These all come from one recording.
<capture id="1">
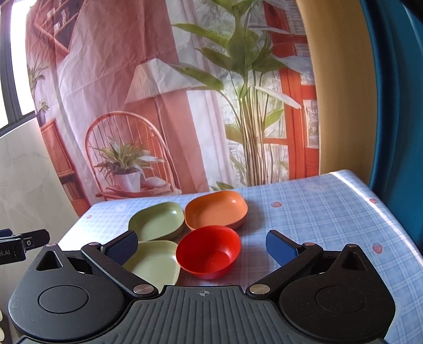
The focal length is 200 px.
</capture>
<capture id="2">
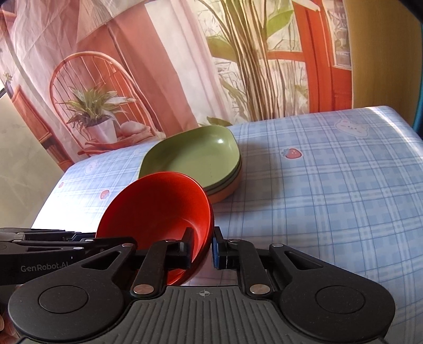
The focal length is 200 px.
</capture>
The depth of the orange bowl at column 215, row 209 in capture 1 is 52 cm.
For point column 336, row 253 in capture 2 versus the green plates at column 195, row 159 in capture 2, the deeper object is the green plates at column 195, row 159 in capture 2.
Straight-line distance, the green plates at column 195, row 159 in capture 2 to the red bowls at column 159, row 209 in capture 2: 16 cm.
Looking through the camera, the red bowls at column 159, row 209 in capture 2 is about 19 cm away.
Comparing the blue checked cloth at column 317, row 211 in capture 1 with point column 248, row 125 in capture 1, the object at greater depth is point column 248, row 125 in capture 1.
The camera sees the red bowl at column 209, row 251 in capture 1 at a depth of 39 cm.
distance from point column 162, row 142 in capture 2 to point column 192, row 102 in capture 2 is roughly 19 cm
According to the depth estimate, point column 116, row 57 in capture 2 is 38 cm from the camera.
